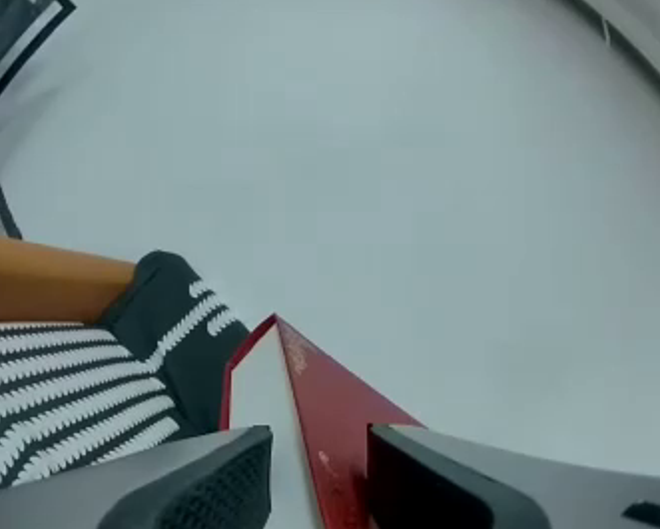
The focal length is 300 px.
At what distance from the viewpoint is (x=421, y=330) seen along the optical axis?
91.9 cm

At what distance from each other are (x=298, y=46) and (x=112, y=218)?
3.250 ft

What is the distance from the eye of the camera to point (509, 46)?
1032 millimetres

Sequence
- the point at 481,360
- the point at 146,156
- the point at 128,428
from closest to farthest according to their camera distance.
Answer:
the point at 128,428 < the point at 481,360 < the point at 146,156

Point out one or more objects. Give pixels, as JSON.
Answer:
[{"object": "book", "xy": [324, 452]}]

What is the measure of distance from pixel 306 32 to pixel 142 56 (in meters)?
0.755

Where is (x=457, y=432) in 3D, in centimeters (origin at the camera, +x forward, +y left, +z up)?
(87.7, -42.6, -55.0)

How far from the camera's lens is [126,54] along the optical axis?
1.097 m

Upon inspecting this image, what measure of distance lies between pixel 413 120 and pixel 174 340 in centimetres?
107.8

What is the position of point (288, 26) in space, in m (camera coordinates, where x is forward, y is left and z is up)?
(1.065, 0.165, 0.987)

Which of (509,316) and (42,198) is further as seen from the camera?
(42,198)

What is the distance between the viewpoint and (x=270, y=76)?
1.039m

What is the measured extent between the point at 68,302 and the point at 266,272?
584 millimetres

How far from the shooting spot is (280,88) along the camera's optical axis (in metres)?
1.031

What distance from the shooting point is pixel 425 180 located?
0.970 m

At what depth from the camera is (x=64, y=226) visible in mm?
1017

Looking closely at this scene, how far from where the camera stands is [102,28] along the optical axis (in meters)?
1.134

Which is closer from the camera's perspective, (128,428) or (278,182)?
(128,428)
